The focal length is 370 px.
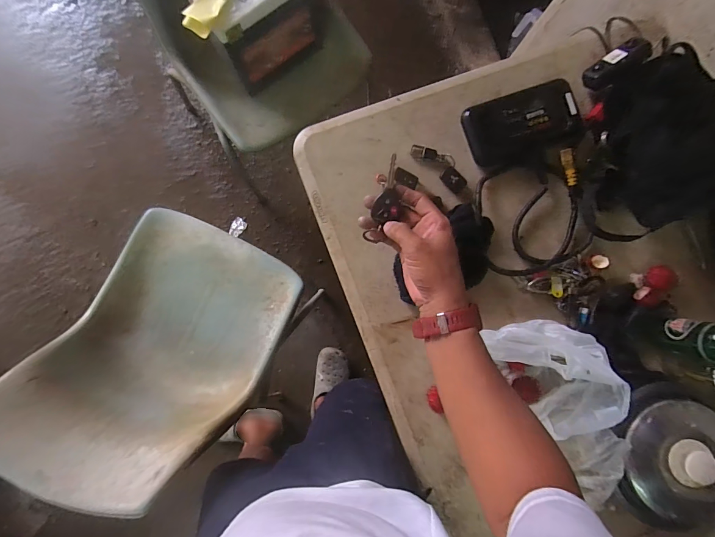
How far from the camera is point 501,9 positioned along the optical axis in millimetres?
1292

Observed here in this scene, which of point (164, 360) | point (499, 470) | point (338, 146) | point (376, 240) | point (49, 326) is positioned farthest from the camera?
point (49, 326)

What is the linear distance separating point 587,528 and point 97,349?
3.019 ft

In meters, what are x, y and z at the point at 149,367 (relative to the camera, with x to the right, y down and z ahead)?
(-0.476, 0.227, 0.841)

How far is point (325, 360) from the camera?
129.5 cm

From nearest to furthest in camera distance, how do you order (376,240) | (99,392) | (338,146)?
(376,240) < (338,146) < (99,392)

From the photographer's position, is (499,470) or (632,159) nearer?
(499,470)

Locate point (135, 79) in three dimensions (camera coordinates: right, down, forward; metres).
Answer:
(-0.821, -0.697, 1.358)

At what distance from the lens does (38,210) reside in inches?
51.04

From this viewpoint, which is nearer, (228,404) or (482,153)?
(482,153)

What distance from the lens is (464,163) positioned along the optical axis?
0.67m

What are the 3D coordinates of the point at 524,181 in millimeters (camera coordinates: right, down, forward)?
(308, -160, 678)

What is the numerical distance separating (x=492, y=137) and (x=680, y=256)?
16.17 inches

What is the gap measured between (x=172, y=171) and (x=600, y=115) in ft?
4.15

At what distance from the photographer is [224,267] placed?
37.65 inches

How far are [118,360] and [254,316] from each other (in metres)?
0.31

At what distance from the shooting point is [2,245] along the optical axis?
4.189ft

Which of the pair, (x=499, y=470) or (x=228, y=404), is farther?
(x=228, y=404)

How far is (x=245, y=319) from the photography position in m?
0.95

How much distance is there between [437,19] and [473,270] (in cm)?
121.4

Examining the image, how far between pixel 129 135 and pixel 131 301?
755 mm

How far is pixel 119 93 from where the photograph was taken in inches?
53.28

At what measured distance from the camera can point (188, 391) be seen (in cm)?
83.8
